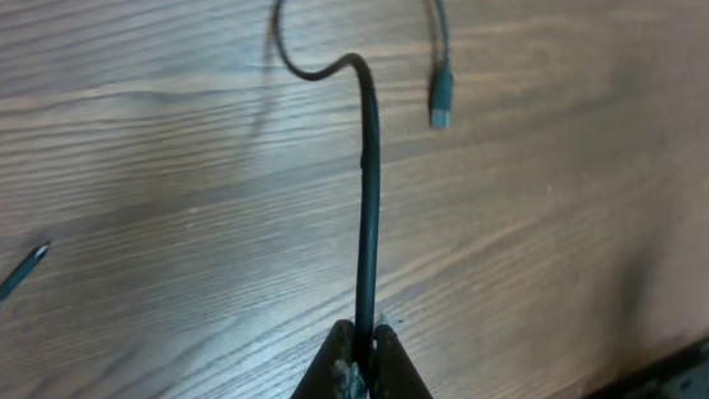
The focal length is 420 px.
How far back from the lens is point 421,88? 307 millimeters
How far back from the lens is point 550,148? 351 millimeters
How far back from the lens is point 124,94? 251 millimeters
How far back from the lens is point 668,377? 419 millimeters
How far back from the lens is point 161,64? 254 millimeters
